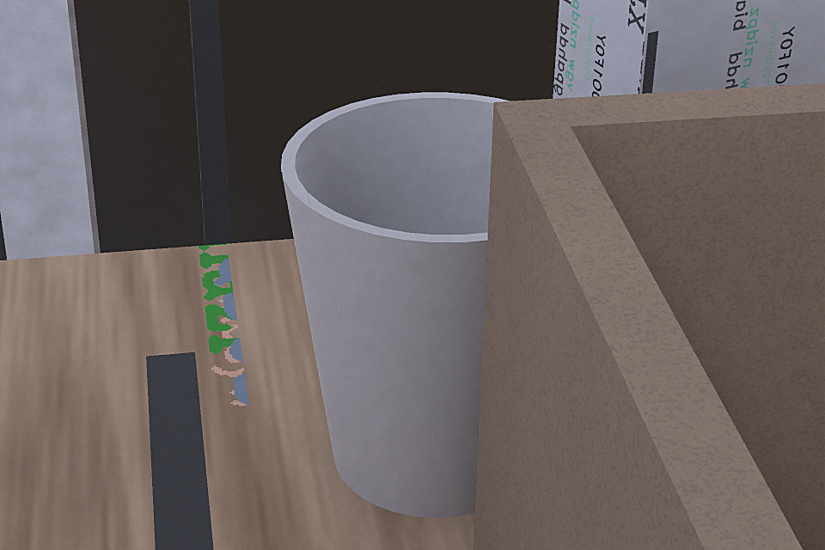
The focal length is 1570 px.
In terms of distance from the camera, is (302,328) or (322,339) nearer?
(322,339)

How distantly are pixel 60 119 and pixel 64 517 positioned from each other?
1.395m

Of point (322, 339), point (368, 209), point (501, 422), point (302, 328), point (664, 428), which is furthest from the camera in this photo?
point (302, 328)

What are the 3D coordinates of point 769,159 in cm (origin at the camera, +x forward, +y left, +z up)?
(28.0, -6.4, 2.1)

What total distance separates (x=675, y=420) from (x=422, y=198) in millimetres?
187

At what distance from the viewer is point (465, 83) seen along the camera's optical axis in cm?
250.5

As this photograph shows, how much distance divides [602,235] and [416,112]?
13.9cm

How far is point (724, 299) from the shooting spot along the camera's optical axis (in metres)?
0.295

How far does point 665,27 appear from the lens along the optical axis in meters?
0.377

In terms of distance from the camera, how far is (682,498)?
0.186m

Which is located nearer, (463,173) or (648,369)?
(648,369)

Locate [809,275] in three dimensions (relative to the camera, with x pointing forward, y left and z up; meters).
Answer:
(0.295, -0.075, 0.000)

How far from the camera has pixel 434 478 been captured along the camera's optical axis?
35.6cm

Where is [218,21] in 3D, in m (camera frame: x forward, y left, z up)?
(1.685, 0.209, 0.273)

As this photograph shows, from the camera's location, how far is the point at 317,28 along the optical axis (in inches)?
105.73

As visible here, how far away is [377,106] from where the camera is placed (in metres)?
0.367

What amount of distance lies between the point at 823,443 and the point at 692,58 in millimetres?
112

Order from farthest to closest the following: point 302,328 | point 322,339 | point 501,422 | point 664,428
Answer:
point 302,328
point 322,339
point 501,422
point 664,428

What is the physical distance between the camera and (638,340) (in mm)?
214

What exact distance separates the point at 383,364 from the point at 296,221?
0.036m

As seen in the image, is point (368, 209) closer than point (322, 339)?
No

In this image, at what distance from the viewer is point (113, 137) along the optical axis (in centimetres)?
232.6

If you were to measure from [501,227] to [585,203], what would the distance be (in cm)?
3.4
